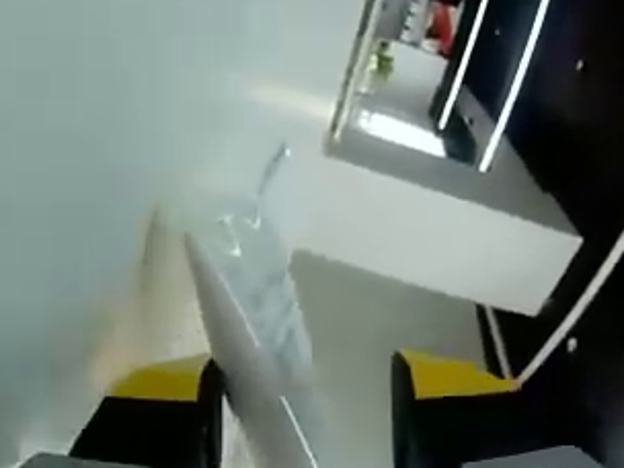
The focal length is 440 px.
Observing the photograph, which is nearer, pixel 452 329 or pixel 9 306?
pixel 9 306

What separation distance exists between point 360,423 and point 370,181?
5.244 feet

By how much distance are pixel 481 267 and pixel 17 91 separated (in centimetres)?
305.1

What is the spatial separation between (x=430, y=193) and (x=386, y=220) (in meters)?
0.333

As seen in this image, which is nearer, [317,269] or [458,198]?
[458,198]

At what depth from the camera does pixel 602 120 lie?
8.797 feet

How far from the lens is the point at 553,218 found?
2774mm

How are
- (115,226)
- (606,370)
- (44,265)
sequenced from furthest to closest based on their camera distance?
(606,370)
(115,226)
(44,265)

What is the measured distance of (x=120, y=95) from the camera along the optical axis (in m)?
0.116

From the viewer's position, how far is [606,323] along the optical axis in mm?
2261

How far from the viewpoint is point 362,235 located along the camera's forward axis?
2892 mm

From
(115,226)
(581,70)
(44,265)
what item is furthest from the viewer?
(581,70)

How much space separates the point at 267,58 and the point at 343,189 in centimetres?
250.1

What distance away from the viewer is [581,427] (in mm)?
2161

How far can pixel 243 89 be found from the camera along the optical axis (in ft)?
0.814

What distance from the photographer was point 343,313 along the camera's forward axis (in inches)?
136.88

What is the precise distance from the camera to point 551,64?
11.540ft

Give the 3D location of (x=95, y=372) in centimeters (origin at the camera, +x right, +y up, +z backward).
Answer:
(-9.0, -6.3, -16.4)

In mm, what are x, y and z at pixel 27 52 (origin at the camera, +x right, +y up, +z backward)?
(-60, 35, -71)

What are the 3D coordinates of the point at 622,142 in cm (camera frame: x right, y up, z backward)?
(216.1, 52.5, -241.4)

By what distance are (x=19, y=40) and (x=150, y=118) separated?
7.6cm

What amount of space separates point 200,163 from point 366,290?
362.9cm

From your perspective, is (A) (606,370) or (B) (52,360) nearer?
(B) (52,360)
